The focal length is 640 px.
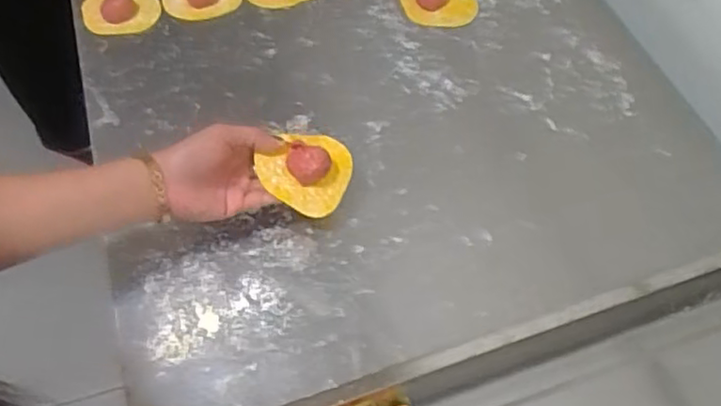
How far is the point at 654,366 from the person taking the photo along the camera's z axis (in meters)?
0.559

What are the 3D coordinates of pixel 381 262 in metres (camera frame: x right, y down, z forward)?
(0.017, 0.053, 0.579)

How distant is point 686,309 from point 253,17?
52.0 centimetres

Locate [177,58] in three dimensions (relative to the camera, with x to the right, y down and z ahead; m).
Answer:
(-0.202, -0.159, 0.684)

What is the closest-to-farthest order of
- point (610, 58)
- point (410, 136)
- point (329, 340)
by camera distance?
point (329, 340), point (410, 136), point (610, 58)

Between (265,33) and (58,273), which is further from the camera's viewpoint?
(265,33)

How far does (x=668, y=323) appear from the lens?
1.853 feet

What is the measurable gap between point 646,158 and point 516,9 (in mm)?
226

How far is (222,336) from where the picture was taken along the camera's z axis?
0.533m

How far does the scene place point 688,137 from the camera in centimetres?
66.3

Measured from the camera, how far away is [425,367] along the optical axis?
0.486 meters

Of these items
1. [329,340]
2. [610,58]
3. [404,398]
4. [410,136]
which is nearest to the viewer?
[404,398]

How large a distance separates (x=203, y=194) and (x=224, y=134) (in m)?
0.051

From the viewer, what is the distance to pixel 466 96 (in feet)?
2.235

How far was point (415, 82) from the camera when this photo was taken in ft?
2.244

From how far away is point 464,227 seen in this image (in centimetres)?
60.1

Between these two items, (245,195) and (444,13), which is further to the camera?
(444,13)

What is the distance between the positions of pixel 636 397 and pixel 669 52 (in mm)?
376

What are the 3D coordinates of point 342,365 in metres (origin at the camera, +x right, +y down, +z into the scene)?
(-0.016, 0.131, 0.528)

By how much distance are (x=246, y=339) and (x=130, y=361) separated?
0.313 feet

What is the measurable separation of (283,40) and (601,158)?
0.352 metres

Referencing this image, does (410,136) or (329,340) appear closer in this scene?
(329,340)

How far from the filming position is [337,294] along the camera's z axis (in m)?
0.558
